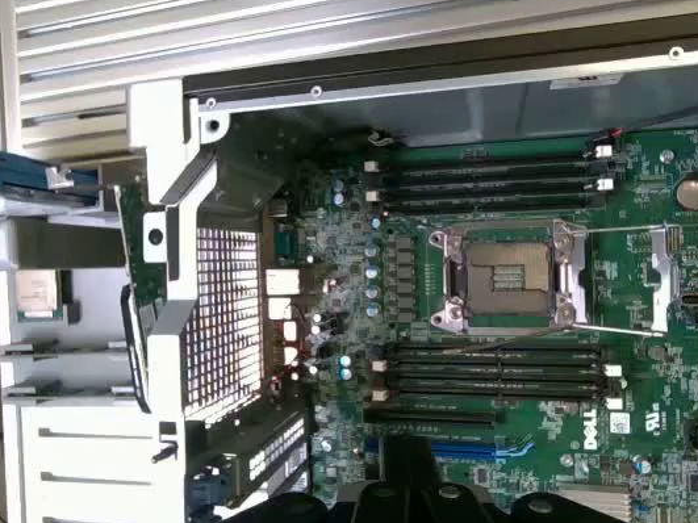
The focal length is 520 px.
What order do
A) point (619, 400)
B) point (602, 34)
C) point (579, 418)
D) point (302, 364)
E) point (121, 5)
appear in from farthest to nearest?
point (121, 5)
point (302, 364)
point (579, 418)
point (619, 400)
point (602, 34)

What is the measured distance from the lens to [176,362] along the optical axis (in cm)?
24.0

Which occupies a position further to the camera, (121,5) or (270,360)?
(121,5)

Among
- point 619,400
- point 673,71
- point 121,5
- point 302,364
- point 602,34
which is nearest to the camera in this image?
point 602,34

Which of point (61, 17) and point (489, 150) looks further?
point (61, 17)

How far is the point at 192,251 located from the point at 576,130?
0.241 meters

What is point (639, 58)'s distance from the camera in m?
0.186

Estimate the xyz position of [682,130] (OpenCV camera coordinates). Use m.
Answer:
(0.209, -0.082, 0.313)

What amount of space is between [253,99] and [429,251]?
17.4 centimetres

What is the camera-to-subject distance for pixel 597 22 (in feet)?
1.115

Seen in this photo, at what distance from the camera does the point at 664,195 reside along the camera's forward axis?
317 millimetres

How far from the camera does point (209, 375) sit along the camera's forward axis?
0.292 meters

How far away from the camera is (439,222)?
1.167 feet

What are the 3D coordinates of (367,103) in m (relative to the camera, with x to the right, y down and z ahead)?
(0.010, -0.083, 0.271)

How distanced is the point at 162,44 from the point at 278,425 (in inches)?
12.76

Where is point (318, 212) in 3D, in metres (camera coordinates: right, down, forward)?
(-0.022, -0.036, 0.379)

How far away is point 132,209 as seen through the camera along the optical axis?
34.4cm

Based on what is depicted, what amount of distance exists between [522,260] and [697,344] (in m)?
0.118

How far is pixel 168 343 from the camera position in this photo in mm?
241

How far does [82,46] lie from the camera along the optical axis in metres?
0.458

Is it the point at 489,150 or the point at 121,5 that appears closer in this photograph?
the point at 489,150

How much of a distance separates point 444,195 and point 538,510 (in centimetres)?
27.2

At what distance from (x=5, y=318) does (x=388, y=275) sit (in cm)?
36.5
